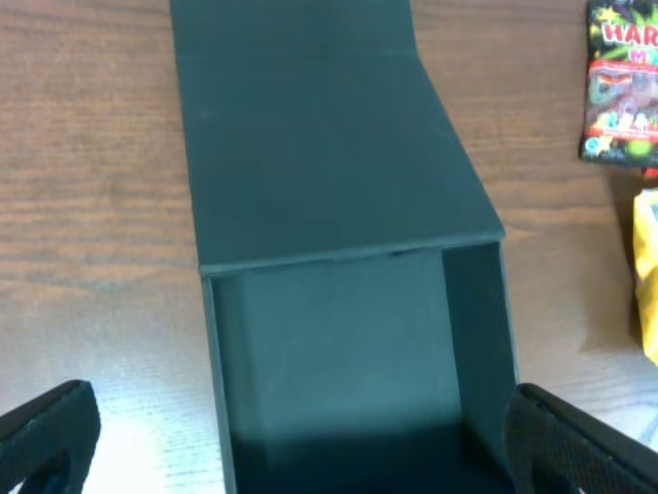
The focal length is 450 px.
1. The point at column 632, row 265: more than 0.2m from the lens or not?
Yes
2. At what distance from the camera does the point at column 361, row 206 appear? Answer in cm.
28.5cm
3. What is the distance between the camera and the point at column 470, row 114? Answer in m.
0.397m
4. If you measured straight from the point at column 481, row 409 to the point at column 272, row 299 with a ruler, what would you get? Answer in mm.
178mm
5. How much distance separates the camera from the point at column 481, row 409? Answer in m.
0.341m
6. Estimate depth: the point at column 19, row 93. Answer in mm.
299mm
